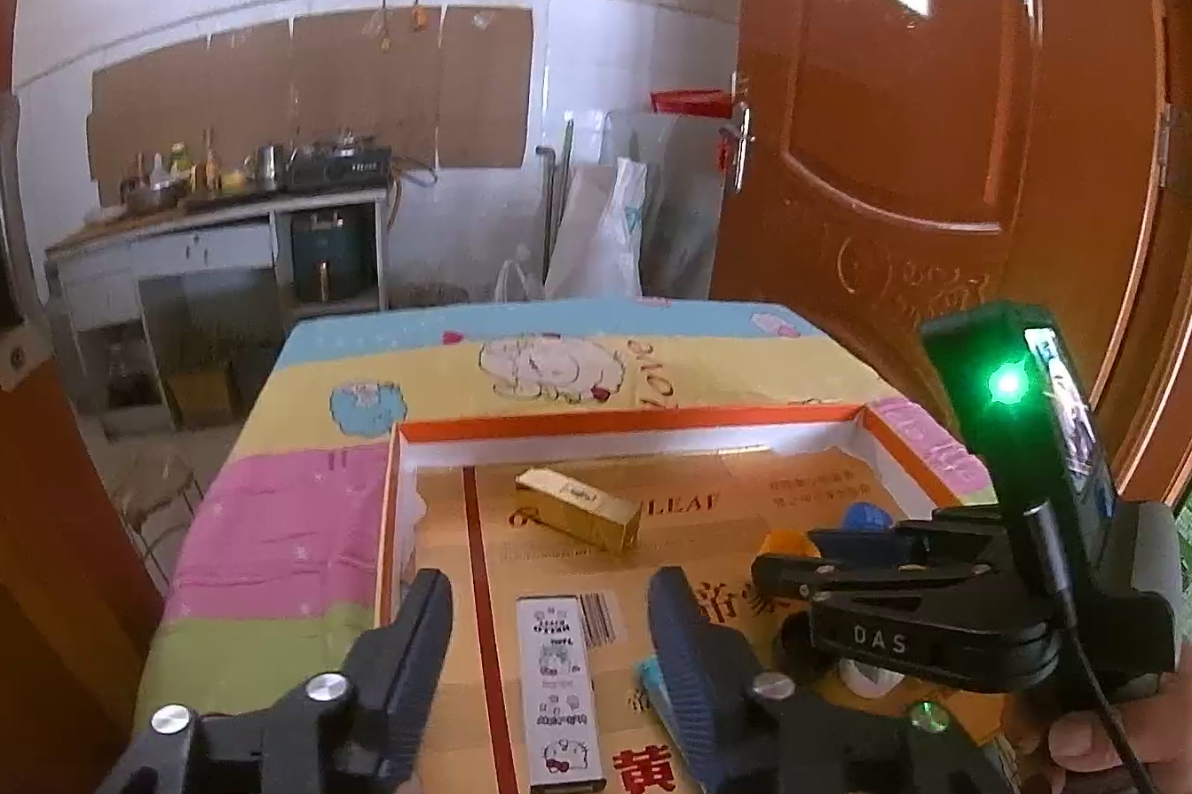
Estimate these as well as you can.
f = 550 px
Q: Give your best guess for how wide the gold box located at (578, 508) is. Give it in inches. Roughly is fine.
A: 1 in, roughly.
Q: Looking at this photo, what's the depth of the tray located at (631, 422)? Give it in inches. Roughly is fine.
A: Around 12 in.
